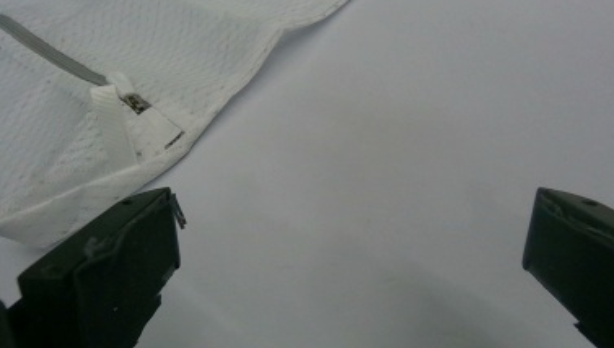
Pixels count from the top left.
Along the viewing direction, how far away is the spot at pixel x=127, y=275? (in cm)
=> 7.1 centimeters
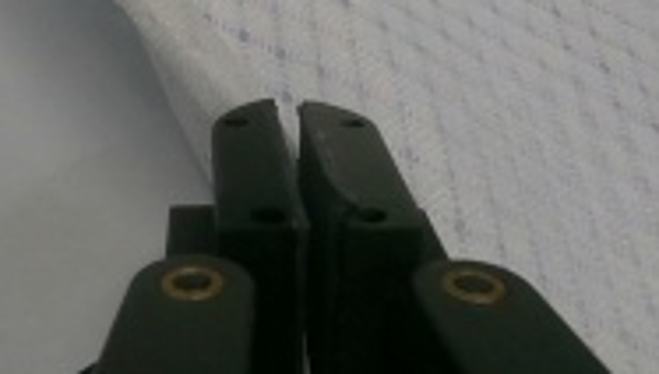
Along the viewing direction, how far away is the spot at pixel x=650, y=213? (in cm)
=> 14.6 centimeters
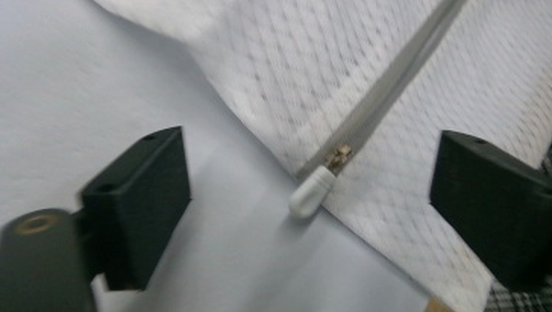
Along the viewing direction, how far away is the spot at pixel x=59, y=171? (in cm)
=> 12.7 centimeters
